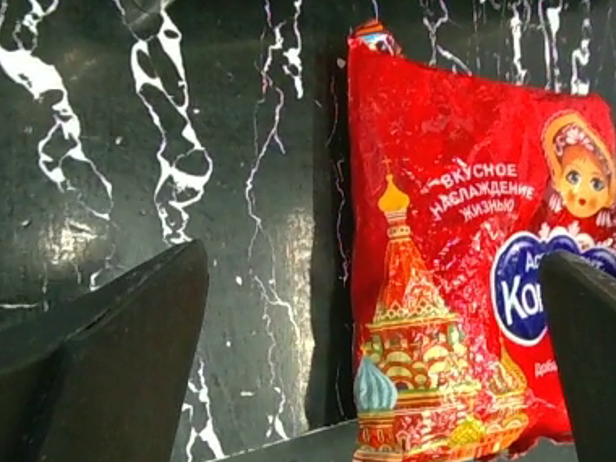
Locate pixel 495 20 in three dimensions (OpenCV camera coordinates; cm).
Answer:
(13.0, -14.7, 41.8)

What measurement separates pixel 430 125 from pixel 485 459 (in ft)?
0.588

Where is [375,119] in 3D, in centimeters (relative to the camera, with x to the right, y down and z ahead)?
(3.5, -5.8, 32.5)

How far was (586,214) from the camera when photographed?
37.1 cm

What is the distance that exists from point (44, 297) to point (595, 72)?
1.403 feet

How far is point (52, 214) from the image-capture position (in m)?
0.273

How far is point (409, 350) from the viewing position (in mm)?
313

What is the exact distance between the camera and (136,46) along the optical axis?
0.953ft

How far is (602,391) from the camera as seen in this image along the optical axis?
0.352 feet

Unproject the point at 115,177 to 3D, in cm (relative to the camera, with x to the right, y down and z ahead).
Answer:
(-8.3, -2.4, 28.6)

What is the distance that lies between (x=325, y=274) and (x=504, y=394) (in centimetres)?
11.3

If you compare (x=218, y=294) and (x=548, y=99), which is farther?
(x=548, y=99)

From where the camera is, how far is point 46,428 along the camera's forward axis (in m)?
0.080

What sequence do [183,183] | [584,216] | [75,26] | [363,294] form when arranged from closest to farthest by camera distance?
[75,26] → [183,183] → [363,294] → [584,216]

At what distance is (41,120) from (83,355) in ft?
0.684

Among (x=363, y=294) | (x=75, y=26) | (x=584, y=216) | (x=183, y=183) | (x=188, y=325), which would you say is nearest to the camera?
(x=188, y=325)

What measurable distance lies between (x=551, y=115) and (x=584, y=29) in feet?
0.507

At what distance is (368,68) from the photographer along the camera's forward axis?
32.9cm

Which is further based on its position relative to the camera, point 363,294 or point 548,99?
point 548,99

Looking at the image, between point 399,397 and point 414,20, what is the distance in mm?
223

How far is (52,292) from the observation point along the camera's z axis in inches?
10.73

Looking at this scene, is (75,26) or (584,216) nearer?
(75,26)

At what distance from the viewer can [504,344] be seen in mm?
327
